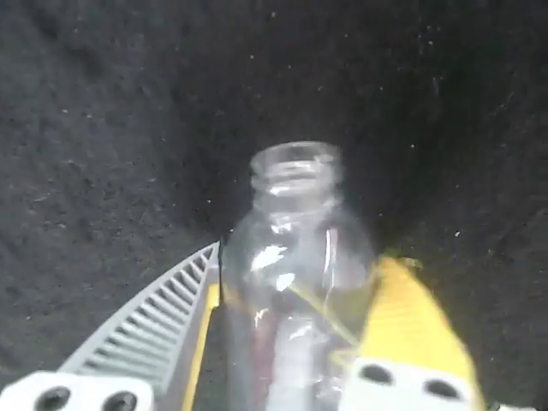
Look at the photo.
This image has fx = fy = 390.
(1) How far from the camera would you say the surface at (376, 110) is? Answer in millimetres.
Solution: Roughly 110 millimetres.
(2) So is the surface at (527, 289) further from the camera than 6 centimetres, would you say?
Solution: Yes.
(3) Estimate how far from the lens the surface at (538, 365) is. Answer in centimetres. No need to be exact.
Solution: Roughly 16 centimetres.
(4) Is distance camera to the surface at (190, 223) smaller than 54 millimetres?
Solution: No.
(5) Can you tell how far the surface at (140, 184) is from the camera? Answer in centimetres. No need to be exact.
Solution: Roughly 12 centimetres.
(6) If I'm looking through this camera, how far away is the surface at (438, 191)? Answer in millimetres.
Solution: Roughly 123 millimetres.
